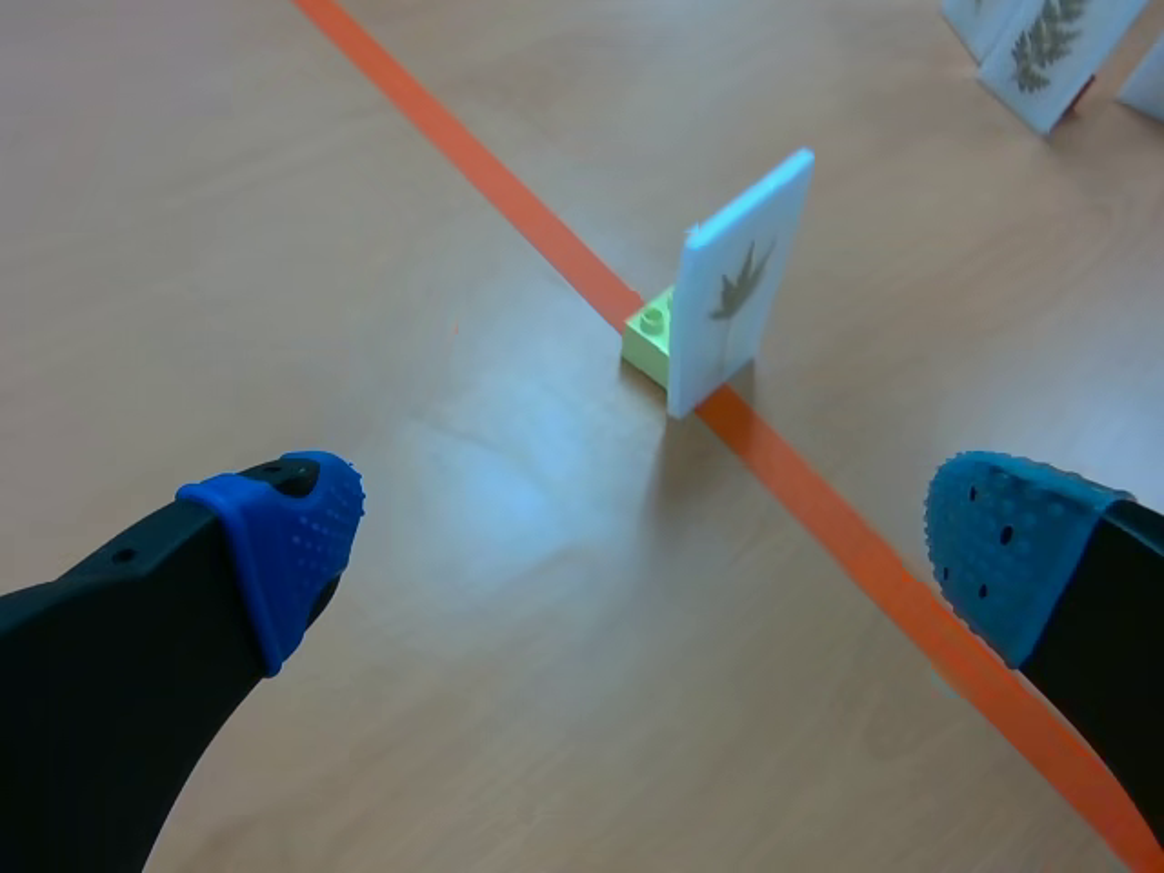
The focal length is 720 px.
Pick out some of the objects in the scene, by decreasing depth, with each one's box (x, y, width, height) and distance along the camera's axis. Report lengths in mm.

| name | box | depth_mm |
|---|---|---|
| white tile | [978, 0, 170, 135] | 347 |
| light green toy brick | [622, 287, 51, 102] | 258 |
| white tile | [667, 149, 148, 267] | 213 |

